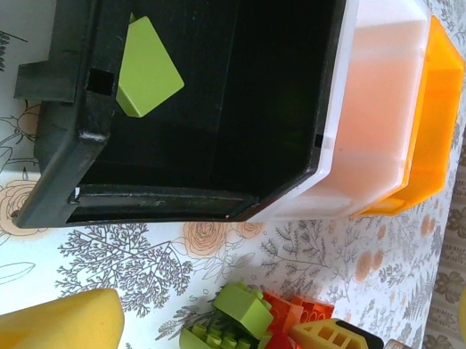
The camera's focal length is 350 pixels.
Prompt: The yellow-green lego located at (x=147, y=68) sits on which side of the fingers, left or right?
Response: Left.

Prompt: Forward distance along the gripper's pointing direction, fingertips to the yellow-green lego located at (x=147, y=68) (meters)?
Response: About 0.105 m.

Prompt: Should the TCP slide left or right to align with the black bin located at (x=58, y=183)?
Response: Left.

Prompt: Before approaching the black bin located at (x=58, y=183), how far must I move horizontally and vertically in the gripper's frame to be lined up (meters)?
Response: Left 0.076 m, up 0.020 m.

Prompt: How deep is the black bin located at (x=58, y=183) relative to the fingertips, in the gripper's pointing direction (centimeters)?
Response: About 3.0 cm.

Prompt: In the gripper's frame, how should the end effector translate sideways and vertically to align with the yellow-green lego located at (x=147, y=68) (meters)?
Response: Left 0.069 m, up 0.045 m.

